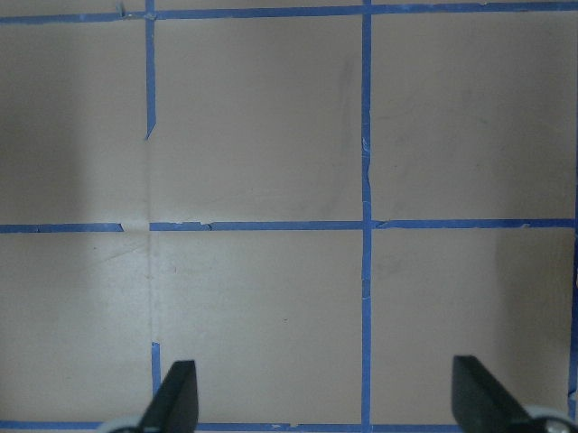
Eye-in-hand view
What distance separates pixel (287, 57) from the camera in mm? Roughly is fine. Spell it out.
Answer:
Four hundred sixty-five millimetres
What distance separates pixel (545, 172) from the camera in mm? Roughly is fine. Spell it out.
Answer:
Four hundred sixty-four millimetres
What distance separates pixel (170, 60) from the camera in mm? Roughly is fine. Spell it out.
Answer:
Four hundred seventy millimetres
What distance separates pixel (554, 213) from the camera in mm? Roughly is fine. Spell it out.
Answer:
Four hundred sixty-seven millimetres
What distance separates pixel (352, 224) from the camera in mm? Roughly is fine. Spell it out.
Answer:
Four hundred seventy-five millimetres
